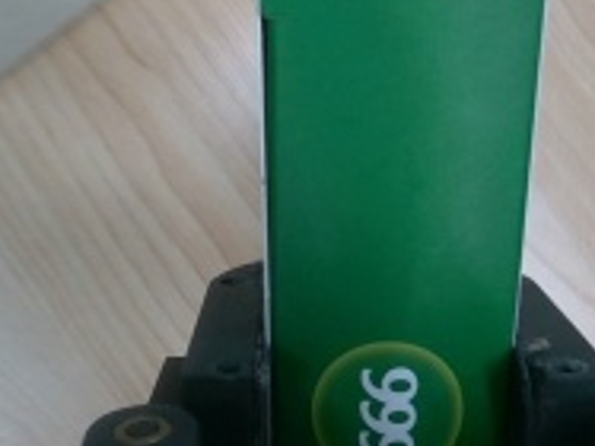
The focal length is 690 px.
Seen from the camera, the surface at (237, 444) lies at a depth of 7.6 cm.
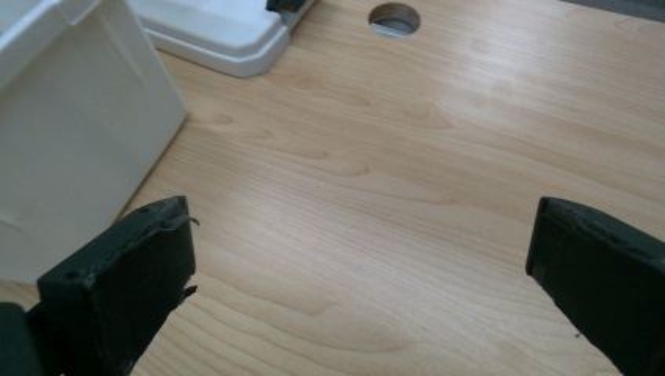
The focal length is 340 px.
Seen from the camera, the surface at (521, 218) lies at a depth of 23.1 cm.
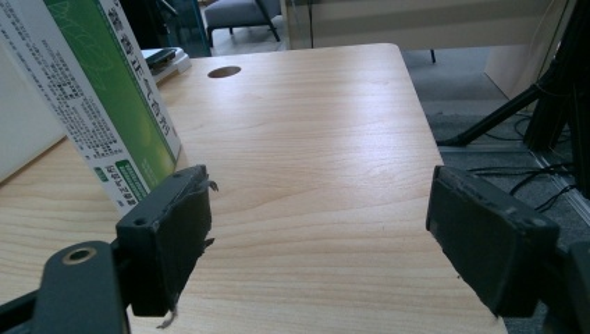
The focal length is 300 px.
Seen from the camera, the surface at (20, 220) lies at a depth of 21.8 cm.
